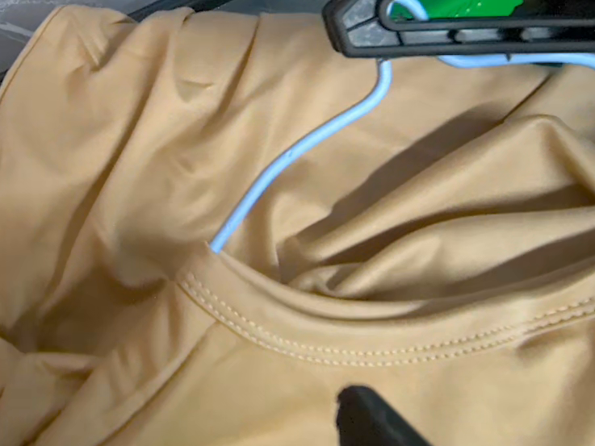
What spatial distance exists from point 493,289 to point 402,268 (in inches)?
1.20

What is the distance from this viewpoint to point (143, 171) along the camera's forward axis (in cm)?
20.5

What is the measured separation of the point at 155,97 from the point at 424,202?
11.1 centimetres

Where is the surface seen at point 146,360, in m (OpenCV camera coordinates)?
(-0.049, 0.042, 0.180)

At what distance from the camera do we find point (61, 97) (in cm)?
19.8

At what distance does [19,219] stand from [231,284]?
85 millimetres

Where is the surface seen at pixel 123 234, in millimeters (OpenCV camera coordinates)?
(-66, 5, 203)

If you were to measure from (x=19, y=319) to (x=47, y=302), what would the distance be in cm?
1.2

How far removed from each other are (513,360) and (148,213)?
0.131m

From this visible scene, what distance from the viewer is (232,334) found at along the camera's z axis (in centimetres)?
18.7

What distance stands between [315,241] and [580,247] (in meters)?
0.094

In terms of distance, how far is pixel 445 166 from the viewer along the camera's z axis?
0.243m

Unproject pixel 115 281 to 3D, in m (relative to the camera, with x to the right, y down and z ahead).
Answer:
(-0.069, 0.022, 0.205)

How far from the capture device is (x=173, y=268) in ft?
0.686

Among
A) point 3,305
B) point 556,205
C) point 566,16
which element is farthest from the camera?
point 556,205

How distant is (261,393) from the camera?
0.198m

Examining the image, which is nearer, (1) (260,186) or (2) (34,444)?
(2) (34,444)

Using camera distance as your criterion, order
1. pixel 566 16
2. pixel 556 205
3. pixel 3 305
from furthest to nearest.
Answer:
pixel 556 205 → pixel 3 305 → pixel 566 16

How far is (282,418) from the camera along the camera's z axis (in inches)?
8.04

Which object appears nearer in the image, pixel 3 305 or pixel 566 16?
pixel 566 16

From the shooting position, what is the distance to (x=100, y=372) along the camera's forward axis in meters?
0.178

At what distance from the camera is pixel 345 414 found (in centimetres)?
11.3

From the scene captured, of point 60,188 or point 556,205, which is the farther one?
point 556,205
